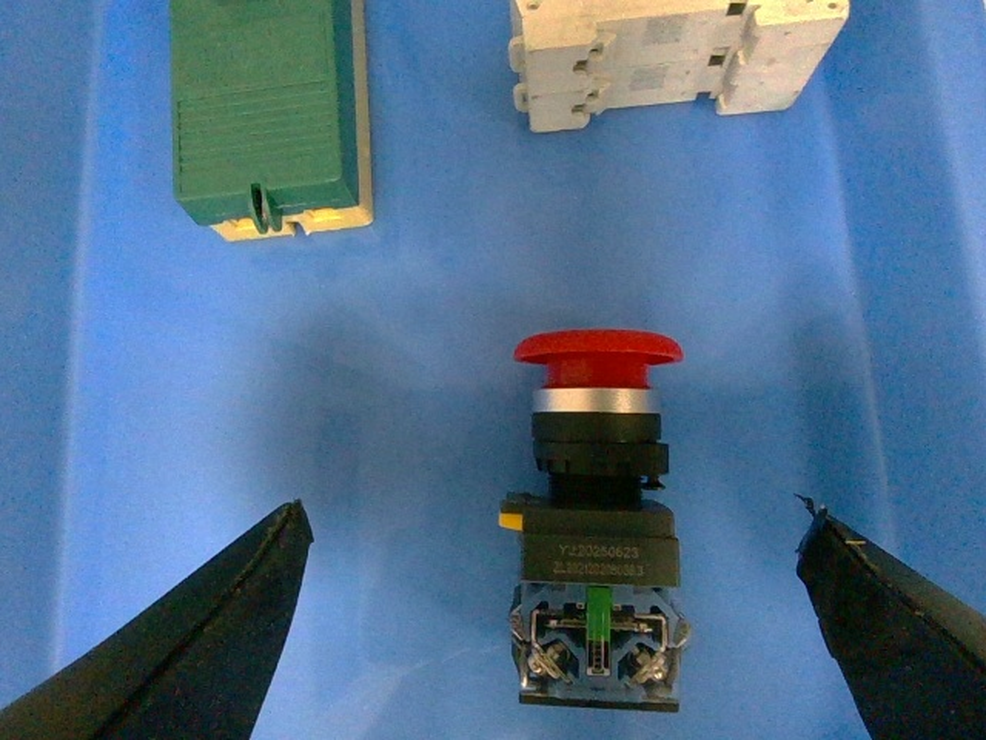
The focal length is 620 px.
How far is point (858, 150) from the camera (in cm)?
15.8
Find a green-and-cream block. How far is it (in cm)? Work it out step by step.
Pixel: (270, 114)
Endpoints: (173, 121), (369, 117)
Apparent size = √((369 - 173)² + (121 - 117)²) = 196 px
Actual size ≈ 4.8 cm
Distance = focal length × actual size / apparent size = 620 × 4.8 / 196 = 15.2 cm
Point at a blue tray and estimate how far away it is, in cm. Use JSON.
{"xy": [125, 387], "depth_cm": 17.5}
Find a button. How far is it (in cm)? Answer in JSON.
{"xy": [592, 538], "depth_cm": 12.5}
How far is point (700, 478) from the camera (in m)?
0.159
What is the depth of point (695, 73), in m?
0.160
